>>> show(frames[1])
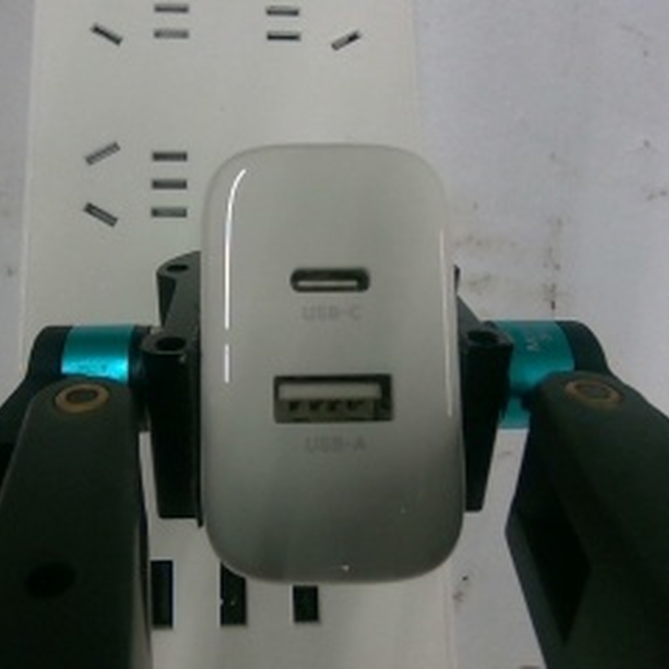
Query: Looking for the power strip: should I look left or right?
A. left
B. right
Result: A. left
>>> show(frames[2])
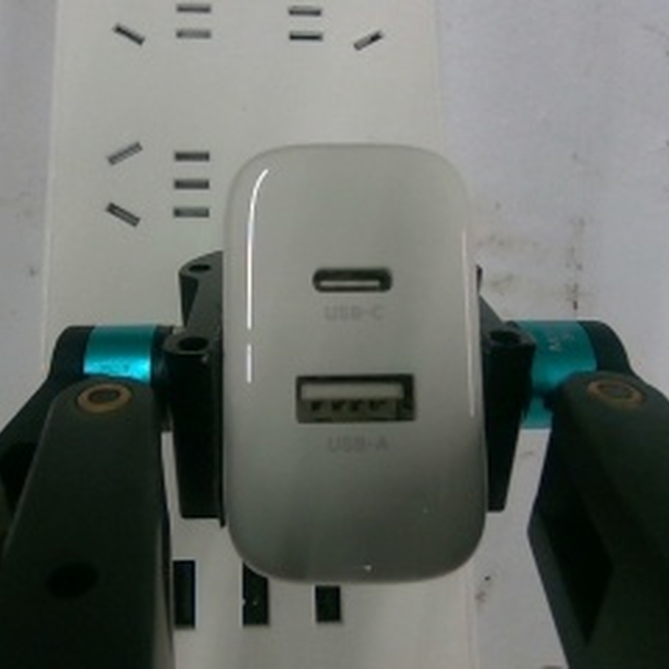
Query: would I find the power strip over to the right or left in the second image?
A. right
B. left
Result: B. left
